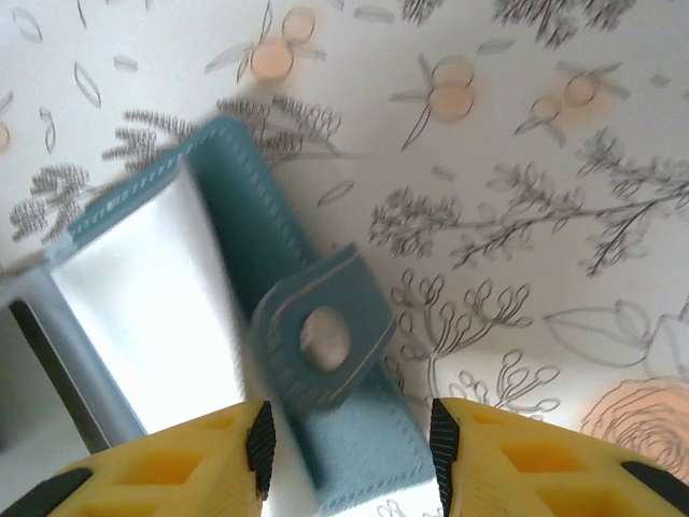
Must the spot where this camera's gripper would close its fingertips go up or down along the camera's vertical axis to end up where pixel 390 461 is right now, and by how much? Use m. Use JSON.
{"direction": "down", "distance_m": 0.020}

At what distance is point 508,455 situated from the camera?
7.0cm

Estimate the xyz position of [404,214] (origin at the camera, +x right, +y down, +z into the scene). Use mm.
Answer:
(15, -11, 110)

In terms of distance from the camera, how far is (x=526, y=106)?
0.102 m

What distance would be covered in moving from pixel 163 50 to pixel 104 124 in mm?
27

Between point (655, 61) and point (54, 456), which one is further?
point (54, 456)

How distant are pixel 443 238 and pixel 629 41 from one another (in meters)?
0.062

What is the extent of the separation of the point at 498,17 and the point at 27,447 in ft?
0.578

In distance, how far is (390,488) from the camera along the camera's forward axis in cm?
11.7

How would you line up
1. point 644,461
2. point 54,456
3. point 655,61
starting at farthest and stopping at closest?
1. point 54,456
2. point 655,61
3. point 644,461

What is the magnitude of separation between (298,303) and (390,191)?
1.52 inches

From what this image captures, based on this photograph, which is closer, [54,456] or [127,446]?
[127,446]

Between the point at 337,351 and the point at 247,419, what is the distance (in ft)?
0.086

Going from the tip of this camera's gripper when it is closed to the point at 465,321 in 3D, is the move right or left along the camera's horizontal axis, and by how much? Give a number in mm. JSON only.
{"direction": "right", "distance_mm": 30}

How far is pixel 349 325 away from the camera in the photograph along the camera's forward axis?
10.0cm

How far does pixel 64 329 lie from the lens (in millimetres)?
122

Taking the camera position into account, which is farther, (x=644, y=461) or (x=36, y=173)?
(x=36, y=173)

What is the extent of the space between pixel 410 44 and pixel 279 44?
1.35 inches

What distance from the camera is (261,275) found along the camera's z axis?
0.375 feet

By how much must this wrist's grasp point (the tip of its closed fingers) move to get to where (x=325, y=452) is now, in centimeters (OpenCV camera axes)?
(-0.8, 2.0, 2.7)

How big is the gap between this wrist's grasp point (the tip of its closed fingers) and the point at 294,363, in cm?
1.8

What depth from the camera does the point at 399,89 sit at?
0.106 m

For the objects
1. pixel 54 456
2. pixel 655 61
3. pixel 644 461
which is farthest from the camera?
pixel 54 456

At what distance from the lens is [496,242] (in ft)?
0.353

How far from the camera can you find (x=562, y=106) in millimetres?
101

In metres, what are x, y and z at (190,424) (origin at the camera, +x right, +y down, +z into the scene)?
(-0.029, 0.031, 0.077)

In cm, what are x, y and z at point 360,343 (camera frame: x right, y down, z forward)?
(0.3, 2.0, 10.1)
